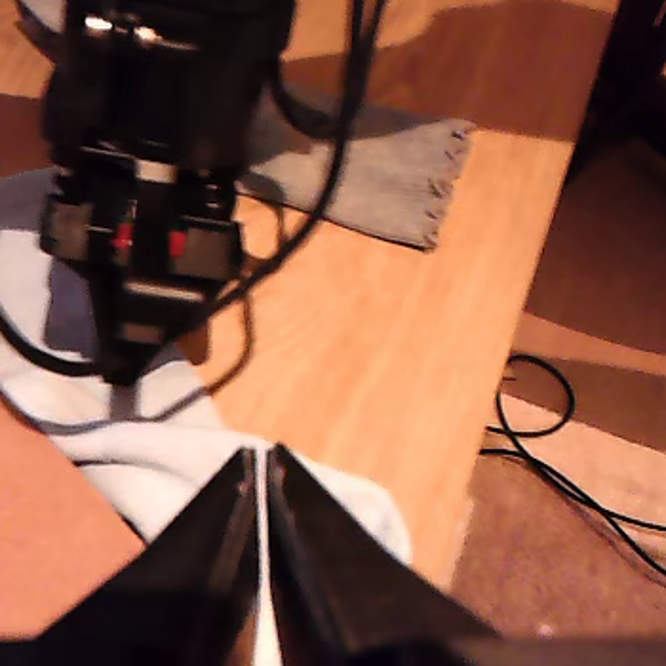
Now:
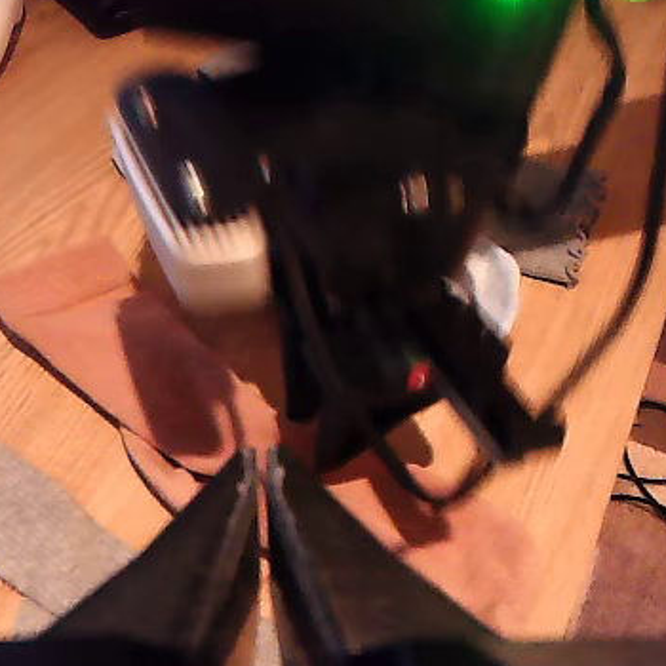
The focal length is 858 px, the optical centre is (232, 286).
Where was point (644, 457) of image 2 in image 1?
[517, 411]
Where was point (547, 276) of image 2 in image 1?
[403, 240]
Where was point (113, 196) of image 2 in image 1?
out of view
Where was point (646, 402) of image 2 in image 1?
[518, 357]
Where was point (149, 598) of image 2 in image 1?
on the gripper
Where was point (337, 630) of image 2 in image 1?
on the gripper
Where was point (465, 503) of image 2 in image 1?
hidden
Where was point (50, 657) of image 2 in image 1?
on the gripper
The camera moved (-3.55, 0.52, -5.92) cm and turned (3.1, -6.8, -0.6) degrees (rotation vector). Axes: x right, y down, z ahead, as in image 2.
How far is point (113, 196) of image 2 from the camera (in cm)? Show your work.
In image 1: out of view, so can't triangulate
Depth ≈ 46.6 cm
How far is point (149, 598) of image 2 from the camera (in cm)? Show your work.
In image 1: it moves with the camera, so can't triangulate
Depth ≈ 8.7 cm
